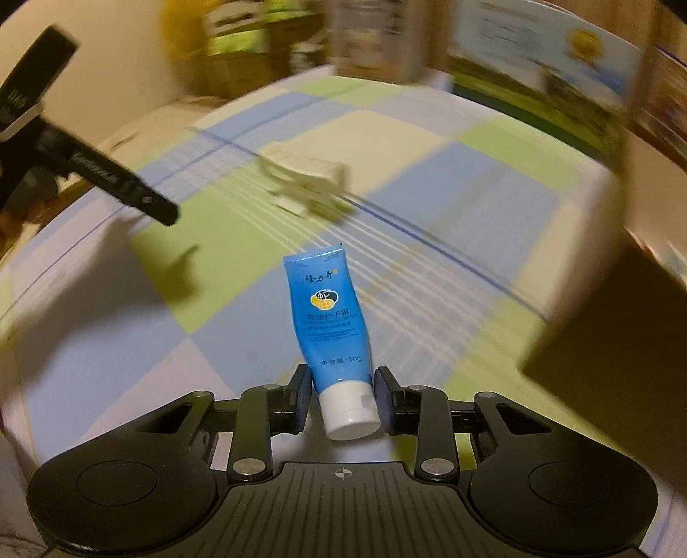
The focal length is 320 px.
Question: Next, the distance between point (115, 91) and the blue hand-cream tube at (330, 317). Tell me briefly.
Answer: About 1703 mm, straight-line.

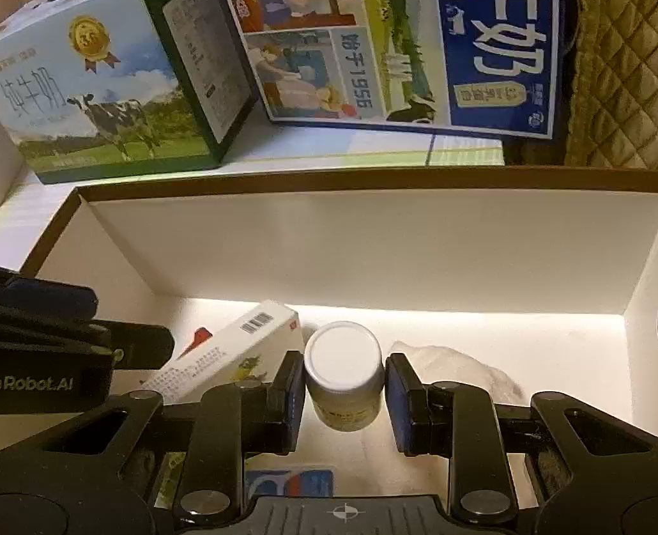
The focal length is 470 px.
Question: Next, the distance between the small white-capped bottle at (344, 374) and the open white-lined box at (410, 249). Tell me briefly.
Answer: About 130 mm, straight-line.

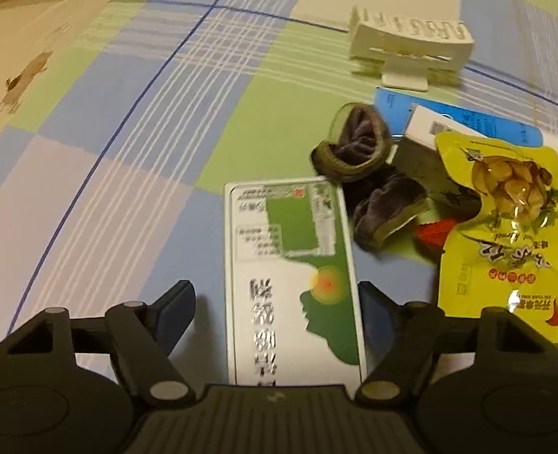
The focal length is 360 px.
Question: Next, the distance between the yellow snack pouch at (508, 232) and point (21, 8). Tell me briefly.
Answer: About 1357 mm, straight-line.

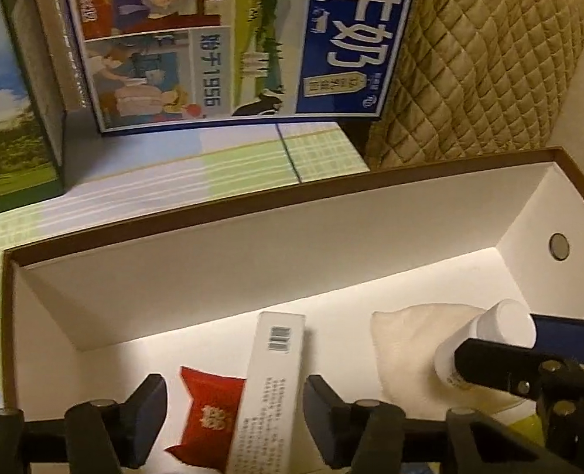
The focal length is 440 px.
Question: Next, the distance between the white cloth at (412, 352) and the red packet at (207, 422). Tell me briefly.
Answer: About 130 mm, straight-line.

